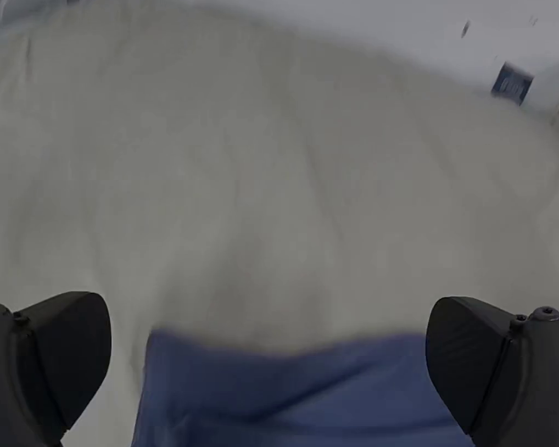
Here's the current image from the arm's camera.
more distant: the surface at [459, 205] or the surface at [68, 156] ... the surface at [459, 205]
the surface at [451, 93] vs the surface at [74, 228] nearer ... the surface at [74, 228]
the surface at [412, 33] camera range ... 0.913 m
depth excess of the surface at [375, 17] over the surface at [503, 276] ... 0.519 m
